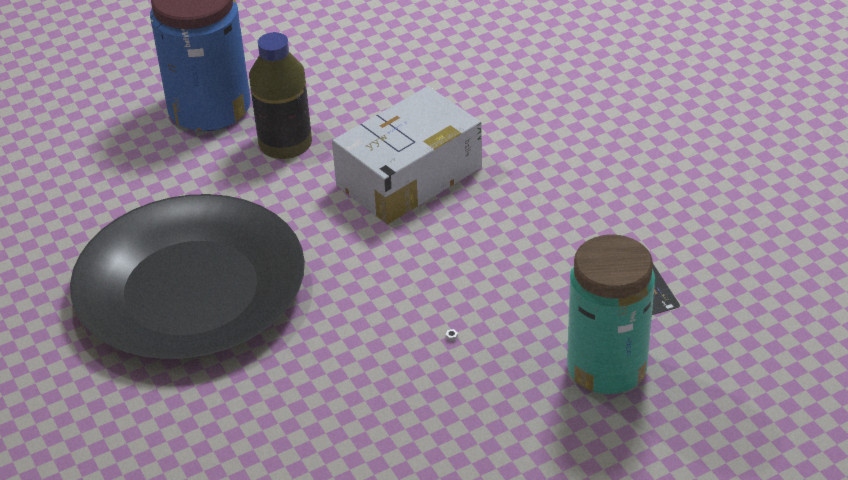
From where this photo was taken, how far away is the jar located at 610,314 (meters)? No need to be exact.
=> 1.3 meters
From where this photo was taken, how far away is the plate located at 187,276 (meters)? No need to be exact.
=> 1.5 meters
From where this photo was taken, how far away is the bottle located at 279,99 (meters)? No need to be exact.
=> 1.6 meters
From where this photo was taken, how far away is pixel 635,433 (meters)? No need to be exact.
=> 1.4 meters
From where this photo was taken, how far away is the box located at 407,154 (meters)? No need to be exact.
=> 1.6 meters
